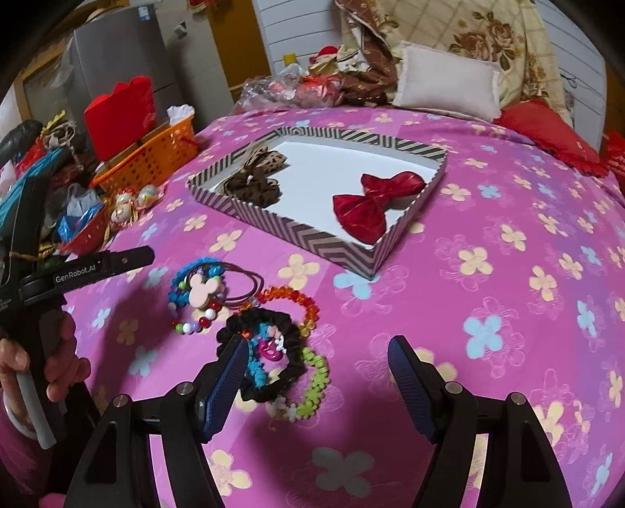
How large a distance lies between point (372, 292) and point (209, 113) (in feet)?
5.864

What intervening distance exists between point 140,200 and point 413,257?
493 mm

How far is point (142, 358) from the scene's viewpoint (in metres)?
0.187

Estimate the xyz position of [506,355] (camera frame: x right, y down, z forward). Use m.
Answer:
(0.145, 0.059, 0.132)

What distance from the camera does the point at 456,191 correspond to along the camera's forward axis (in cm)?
26.0

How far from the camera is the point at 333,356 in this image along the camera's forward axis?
0.164m

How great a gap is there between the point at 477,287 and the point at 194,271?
269 millimetres

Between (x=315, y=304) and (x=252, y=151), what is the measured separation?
274 millimetres

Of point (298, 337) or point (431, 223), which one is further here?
point (431, 223)

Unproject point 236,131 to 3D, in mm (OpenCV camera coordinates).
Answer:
(-238, -447, 610)

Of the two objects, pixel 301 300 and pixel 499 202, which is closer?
pixel 301 300

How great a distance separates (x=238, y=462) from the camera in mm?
123

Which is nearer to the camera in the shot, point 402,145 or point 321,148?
point 402,145

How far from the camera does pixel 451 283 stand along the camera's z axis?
182 millimetres

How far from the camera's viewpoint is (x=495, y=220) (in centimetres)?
21.8

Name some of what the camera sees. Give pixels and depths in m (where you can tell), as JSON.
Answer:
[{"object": "green bracelet", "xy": [316, 375]}, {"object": "red bow", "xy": [371, 203], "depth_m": 0.235}, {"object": "leopard scrunchie", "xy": [254, 180], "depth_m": 0.303}, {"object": "blue bead bracelet", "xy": [184, 274]}, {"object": "orange bracelet", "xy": [297, 297]}, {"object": "pink mouse-ear hair tie", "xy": [205, 289]}]

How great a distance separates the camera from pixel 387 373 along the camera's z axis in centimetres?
14.9

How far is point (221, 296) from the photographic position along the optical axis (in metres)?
0.209
